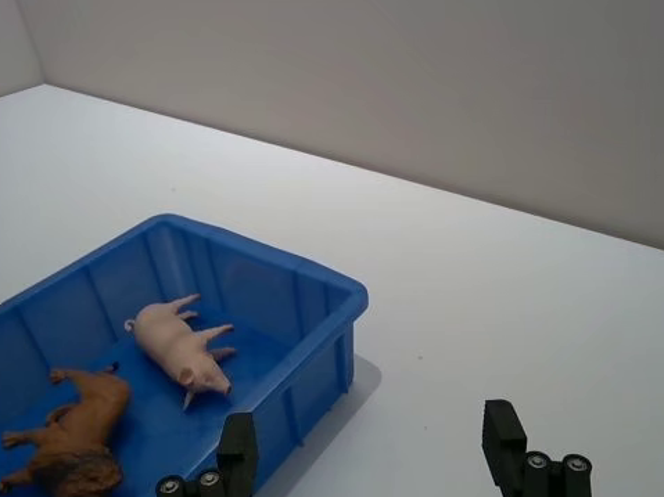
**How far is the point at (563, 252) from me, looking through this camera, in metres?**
About 0.450 metres.

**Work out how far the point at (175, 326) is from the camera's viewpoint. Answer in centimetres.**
About 35.5 centimetres.

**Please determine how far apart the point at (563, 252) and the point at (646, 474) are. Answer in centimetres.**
About 21.1 centimetres.

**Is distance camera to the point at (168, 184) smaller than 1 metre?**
Yep.

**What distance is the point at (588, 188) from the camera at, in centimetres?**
About 46.5 centimetres.

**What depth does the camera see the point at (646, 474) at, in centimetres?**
About 27.7 centimetres.

